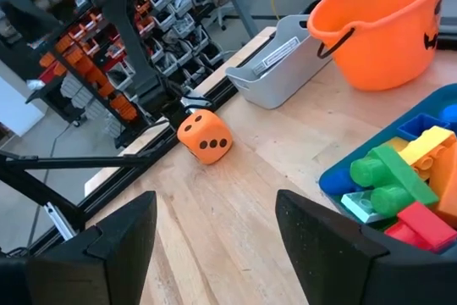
Are my fingertips within 790 mm of the orange die? Write 1 for yes and 0 for no. Answer: 1
